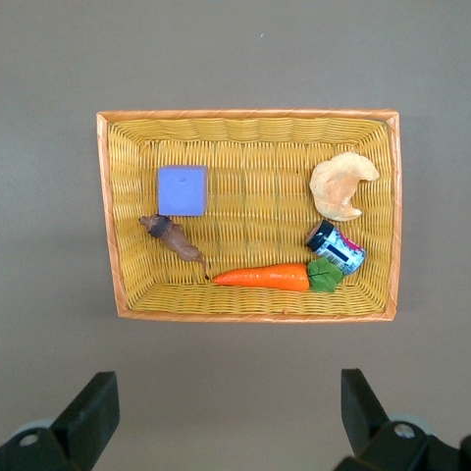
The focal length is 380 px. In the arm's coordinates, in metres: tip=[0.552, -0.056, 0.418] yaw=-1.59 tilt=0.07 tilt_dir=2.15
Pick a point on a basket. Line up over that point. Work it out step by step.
Basket: at (261, 154)
Where the gripper would land: (261, 235)
Offset right in the picture ≈ 0.002 m
Offset up in the picture ≈ 0.117 m
Picture right, in the arm's axes = (cos(yaw), sin(yaw)) = (cos(-1.59), sin(-1.59)) = (-0.019, -1.000)
Picture up, in the arm's axes = (-sin(yaw), cos(yaw)) = (1.000, -0.019)
Move = offset right × picture right + offset up × picture up = 0.002 × (-0.019, -1.000) + 0.117 × (1.000, -0.019) = (0.117, -0.004) m
Goal = tip + move = (0.552, -0.056) + (0.117, -0.004) = (0.669, -0.060) m
Length of the move = √(0.117² + (-0.004)²) = 0.117 m
Lined up to begin with (within 0.02 m)? 0.117 ≥ 0.02, so no
